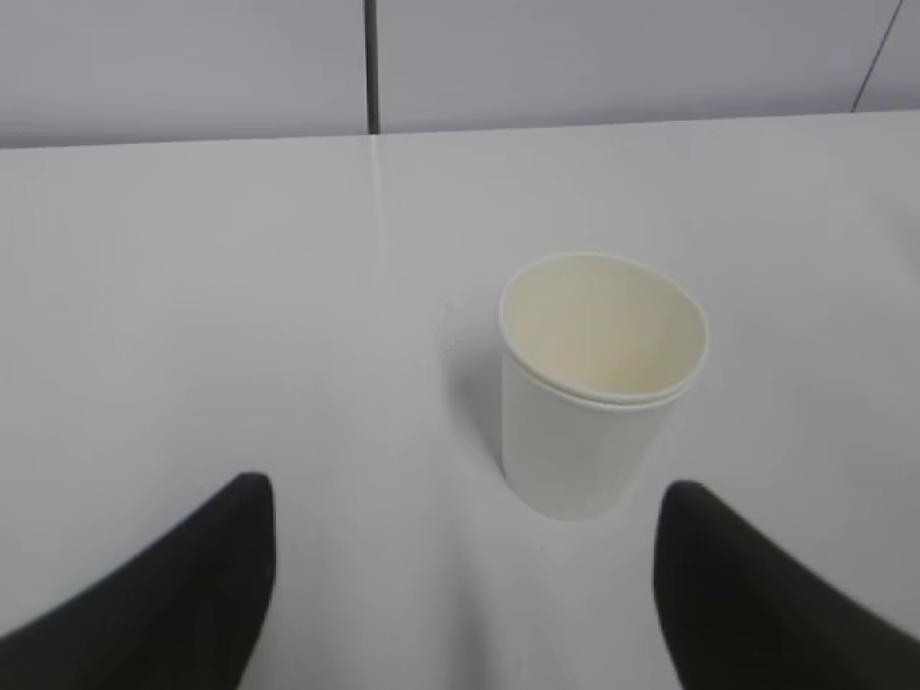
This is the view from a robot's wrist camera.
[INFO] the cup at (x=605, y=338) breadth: 2.4 in
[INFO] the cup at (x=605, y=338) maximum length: 3.9 in
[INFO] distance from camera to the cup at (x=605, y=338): 11.1 in
